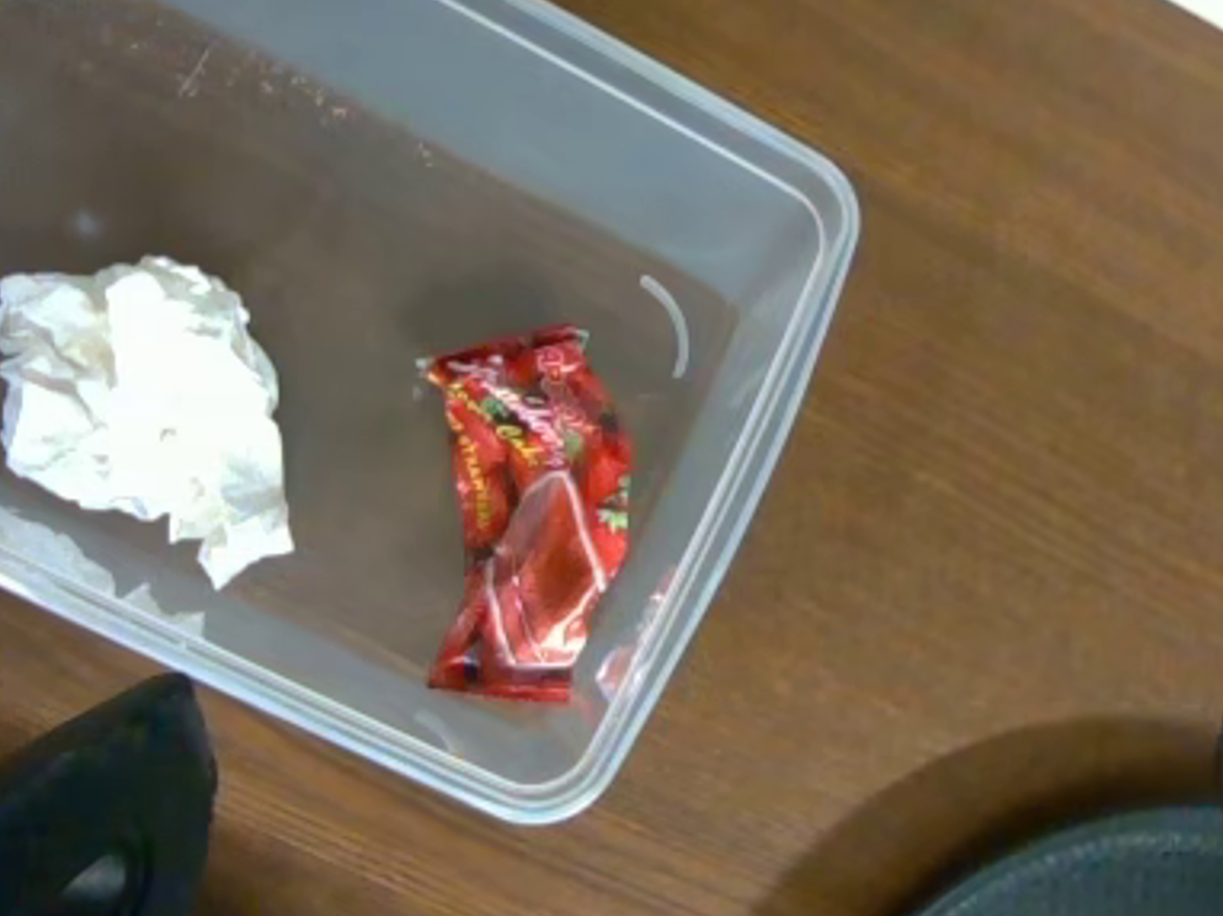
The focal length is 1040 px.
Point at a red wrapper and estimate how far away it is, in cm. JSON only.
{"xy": [539, 440], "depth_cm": 32.1}
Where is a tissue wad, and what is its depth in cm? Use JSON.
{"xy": [139, 430], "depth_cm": 29.4}
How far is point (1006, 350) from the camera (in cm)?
39.8
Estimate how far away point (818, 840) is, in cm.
33.8
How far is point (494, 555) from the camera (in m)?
0.312
